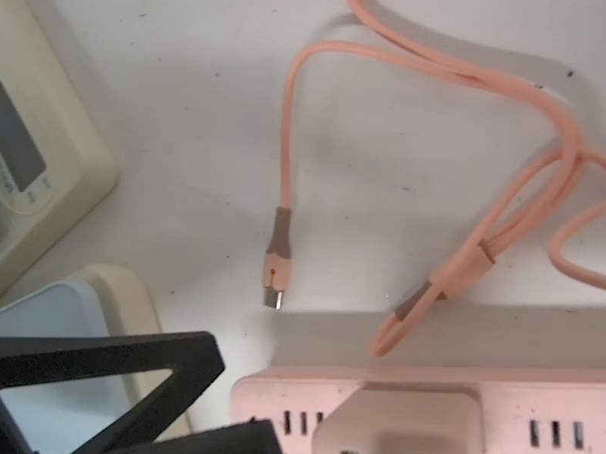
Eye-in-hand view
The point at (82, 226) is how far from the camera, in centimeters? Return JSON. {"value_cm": 25.7}
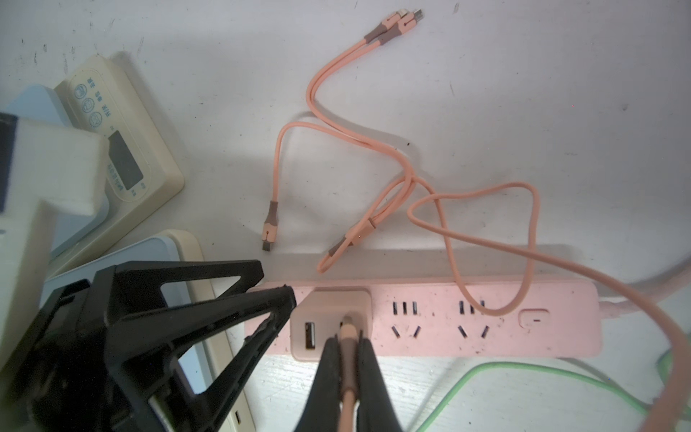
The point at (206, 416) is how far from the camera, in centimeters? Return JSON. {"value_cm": 10.6}
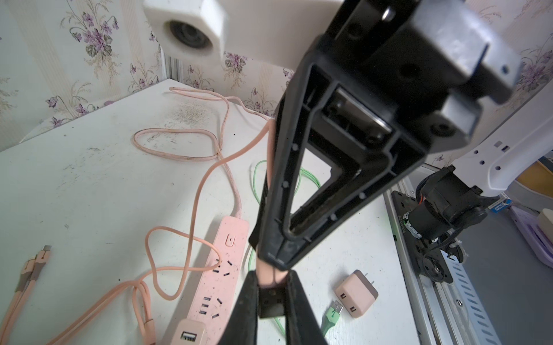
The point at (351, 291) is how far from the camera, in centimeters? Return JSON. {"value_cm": 27.5}
